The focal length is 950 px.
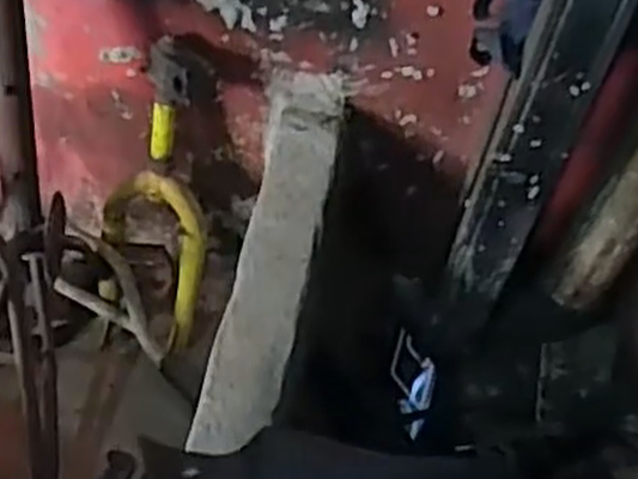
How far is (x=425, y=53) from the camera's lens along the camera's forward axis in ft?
3.863

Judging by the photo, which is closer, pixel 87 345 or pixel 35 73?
pixel 35 73

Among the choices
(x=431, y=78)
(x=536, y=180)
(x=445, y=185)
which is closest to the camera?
(x=536, y=180)

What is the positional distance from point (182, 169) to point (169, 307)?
0.207 meters

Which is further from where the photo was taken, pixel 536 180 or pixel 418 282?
pixel 418 282

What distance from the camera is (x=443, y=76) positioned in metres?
1.203

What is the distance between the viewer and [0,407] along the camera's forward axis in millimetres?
1280

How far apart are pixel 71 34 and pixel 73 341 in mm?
476

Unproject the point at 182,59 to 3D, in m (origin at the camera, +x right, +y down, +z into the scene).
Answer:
(-0.169, -0.222, 1.185)

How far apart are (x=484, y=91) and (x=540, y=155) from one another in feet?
0.554

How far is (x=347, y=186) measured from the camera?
4.464 feet

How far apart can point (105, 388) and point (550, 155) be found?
0.744 metres

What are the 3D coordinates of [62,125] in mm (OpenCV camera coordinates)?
(-376, -170, 1382)

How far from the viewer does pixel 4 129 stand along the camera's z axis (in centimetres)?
112.0

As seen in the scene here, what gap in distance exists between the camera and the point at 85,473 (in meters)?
1.387

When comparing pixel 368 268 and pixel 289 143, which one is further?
pixel 368 268

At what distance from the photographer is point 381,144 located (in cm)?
131.1

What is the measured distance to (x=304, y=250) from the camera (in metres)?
1.097

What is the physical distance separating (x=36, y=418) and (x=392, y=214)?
0.570 m

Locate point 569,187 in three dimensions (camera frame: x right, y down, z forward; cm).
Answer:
(31.6, -6.5, 129.7)

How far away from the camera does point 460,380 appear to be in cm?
139.6

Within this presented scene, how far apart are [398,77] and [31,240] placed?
50.6 centimetres

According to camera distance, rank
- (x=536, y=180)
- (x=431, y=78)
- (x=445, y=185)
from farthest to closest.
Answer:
(x=445, y=185)
(x=431, y=78)
(x=536, y=180)
